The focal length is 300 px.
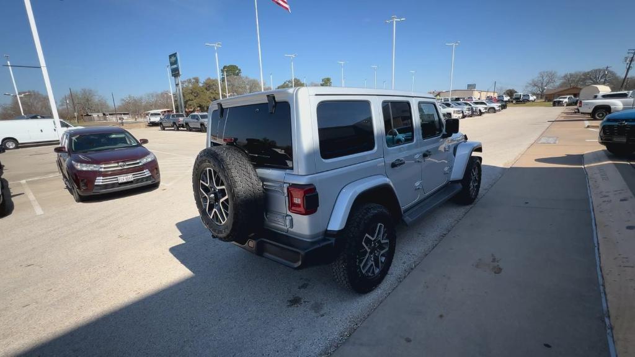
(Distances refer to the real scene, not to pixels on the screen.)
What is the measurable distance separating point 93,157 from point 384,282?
6473 mm

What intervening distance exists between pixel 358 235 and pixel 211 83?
78.2m

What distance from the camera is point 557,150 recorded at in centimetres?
994

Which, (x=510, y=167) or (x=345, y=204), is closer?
(x=345, y=204)

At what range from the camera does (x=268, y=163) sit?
268 centimetres

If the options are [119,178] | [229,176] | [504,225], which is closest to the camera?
[229,176]

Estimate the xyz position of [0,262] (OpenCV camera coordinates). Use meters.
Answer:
(-4.14, 1.10, 3.87)

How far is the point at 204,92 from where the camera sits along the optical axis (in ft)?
218

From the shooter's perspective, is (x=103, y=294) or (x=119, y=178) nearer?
(x=103, y=294)

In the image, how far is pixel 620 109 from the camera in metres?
17.6

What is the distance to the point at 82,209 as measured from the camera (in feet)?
19.6

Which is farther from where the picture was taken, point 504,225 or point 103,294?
point 504,225

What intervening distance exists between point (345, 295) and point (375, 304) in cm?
31

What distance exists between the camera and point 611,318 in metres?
2.36

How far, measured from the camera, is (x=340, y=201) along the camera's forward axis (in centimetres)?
258

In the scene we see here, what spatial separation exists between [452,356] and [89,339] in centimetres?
289

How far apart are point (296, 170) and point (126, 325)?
6.71 feet

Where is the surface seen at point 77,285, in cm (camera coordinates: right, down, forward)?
(-266, 119, 328)

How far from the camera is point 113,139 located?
7211 millimetres

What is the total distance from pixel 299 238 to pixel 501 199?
4476 mm

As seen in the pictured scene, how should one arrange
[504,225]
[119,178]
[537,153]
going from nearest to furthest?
[504,225] < [119,178] < [537,153]

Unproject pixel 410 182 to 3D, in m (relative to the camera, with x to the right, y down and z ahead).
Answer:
(1.12, 0.05, 3.56)

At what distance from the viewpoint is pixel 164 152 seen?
46.9 feet
